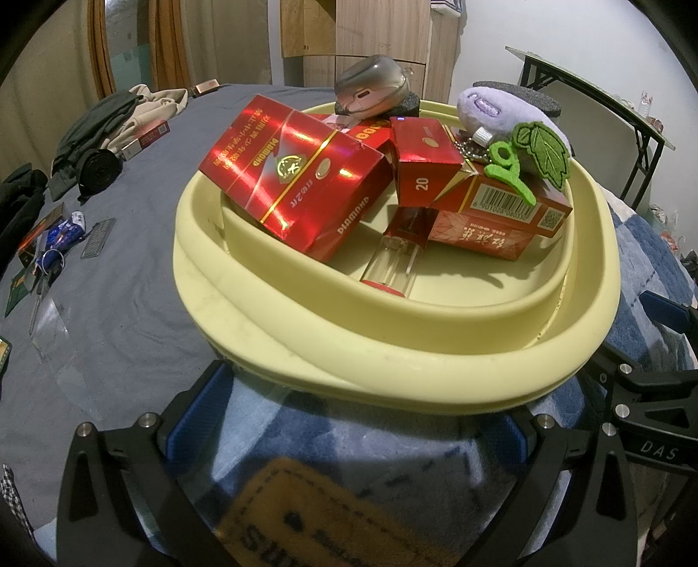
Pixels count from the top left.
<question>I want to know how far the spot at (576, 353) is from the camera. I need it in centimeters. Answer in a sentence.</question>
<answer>The camera sees the spot at (576, 353) at a depth of 5.7 centimeters.</answer>
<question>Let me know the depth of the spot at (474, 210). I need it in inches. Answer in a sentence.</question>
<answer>The spot at (474, 210) sits 4.0 inches from the camera.</answer>
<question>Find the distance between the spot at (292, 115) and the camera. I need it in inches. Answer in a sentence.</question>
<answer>In this image, the depth of the spot at (292, 115) is roughly 4.1 inches.</answer>
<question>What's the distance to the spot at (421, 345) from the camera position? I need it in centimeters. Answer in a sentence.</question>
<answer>The spot at (421, 345) appears at a camera distance of 8.4 centimeters.</answer>
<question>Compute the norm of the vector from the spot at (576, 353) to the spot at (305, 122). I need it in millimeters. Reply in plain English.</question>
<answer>Straight-line distance, the spot at (576, 353) to the spot at (305, 122): 132 millimeters.</answer>
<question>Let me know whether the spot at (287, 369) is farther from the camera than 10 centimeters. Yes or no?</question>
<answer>no</answer>
